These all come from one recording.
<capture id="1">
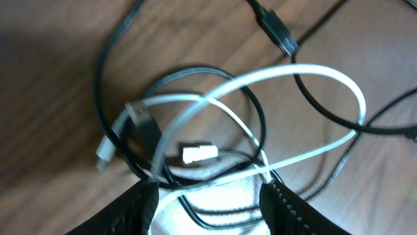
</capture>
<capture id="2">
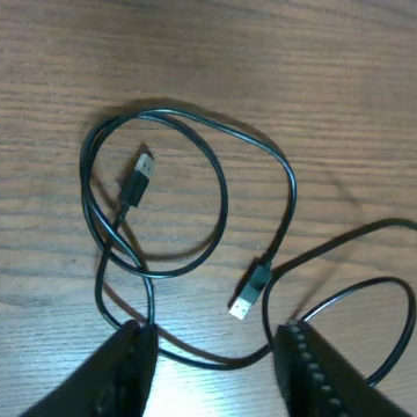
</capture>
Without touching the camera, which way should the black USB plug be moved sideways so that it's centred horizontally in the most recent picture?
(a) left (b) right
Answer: b
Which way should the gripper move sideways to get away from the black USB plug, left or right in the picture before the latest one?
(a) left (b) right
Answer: a
